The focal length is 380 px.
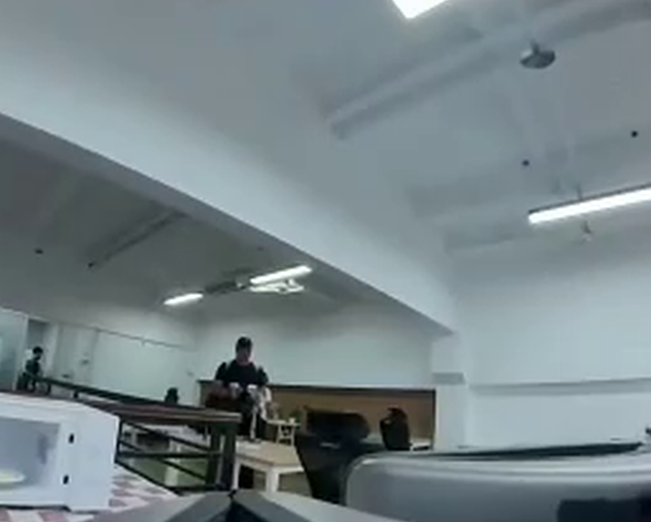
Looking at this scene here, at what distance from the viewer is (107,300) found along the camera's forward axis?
540.5cm

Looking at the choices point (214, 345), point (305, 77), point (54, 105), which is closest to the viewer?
point (54, 105)

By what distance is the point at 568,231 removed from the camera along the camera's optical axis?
14.764 feet

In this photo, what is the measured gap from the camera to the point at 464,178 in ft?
13.612

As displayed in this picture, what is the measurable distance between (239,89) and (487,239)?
3.655 metres

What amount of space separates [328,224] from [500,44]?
71.03 inches

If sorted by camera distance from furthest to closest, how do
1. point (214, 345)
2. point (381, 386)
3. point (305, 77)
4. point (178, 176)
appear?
point (214, 345) > point (381, 386) > point (305, 77) > point (178, 176)

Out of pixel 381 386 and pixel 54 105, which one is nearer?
pixel 54 105

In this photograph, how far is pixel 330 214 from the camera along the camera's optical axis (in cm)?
311.5

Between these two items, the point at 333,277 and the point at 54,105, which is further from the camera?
the point at 333,277

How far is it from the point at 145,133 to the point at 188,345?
16.425ft

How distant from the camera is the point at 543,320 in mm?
4484

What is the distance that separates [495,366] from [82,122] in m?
4.881

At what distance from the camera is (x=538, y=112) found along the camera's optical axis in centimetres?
323.2

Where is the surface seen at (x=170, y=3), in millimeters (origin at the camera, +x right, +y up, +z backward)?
(-927, 1761, -2196)

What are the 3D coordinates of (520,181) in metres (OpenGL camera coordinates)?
(2.082, 0.852, -4.081)

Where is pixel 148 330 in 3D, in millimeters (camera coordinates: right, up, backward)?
(-2823, -1117, -5626)

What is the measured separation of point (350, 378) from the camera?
18.220 ft

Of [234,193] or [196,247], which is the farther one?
[196,247]

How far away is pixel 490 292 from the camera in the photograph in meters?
4.944

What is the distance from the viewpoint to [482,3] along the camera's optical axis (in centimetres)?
242.7

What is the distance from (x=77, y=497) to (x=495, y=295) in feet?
16.533

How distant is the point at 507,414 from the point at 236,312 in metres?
4.514
